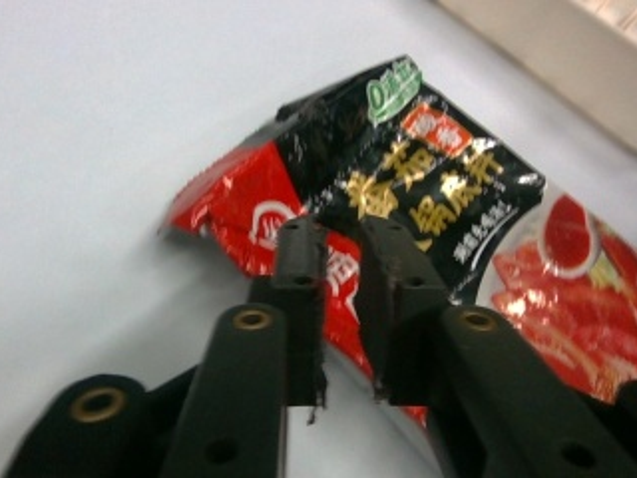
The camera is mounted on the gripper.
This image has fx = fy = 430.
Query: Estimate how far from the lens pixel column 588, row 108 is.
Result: Approx. 26.9 centimetres.
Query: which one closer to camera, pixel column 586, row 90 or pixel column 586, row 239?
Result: Pixel column 586, row 239.
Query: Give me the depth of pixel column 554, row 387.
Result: Approx. 5.8 centimetres.
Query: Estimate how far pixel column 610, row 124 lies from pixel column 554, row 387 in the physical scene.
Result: Approx. 26.8 centimetres.
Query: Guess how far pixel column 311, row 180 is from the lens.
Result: Approx. 17.8 centimetres.
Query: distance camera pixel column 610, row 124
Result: Approx. 26.6 centimetres.
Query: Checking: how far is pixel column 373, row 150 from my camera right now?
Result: Approx. 19.7 centimetres.
